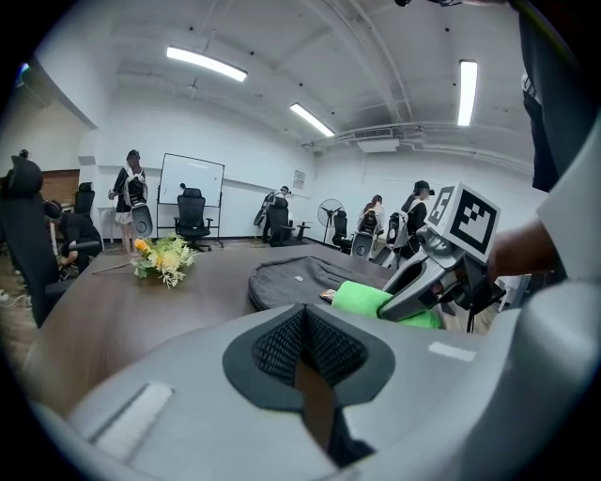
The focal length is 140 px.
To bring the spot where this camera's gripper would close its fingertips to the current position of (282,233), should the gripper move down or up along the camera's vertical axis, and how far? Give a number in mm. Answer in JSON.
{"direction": "up", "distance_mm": 99}

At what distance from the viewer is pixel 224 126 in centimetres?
238.2

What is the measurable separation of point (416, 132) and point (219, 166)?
3.95 meters

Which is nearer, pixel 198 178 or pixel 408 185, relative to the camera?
pixel 198 178

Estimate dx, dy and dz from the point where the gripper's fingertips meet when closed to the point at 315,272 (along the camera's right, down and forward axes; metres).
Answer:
(0.032, 0.056, 0.310)

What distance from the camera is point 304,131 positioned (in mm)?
3336

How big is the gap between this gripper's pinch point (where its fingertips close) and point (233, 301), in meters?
0.26

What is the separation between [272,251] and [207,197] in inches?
99.75

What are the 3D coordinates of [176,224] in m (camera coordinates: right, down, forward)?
(-1.960, -0.197, 1.782)

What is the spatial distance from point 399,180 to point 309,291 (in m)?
3.71

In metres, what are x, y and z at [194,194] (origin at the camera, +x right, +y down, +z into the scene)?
(-1.899, -0.743, 2.119)

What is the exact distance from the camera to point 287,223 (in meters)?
2.36

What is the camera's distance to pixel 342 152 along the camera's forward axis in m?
3.84

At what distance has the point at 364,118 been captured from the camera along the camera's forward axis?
251.9 cm

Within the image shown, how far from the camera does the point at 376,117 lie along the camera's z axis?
2.38 m

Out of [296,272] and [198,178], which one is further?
[198,178]

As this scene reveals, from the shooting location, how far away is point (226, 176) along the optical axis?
2.76 metres

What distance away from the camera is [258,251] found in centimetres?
66.5

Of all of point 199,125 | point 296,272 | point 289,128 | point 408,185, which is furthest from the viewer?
point 289,128

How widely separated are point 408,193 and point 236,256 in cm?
364.4

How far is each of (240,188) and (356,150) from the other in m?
3.30

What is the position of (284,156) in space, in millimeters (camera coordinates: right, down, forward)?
(-489, -2221, 3597)

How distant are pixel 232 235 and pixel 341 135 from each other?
12.160ft

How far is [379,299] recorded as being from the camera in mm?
175

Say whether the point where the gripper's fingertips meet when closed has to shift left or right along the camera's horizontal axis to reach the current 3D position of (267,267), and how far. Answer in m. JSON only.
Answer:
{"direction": "left", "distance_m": 0.104}

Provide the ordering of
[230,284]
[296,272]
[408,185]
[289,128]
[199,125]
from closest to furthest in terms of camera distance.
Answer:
[230,284], [296,272], [199,125], [408,185], [289,128]
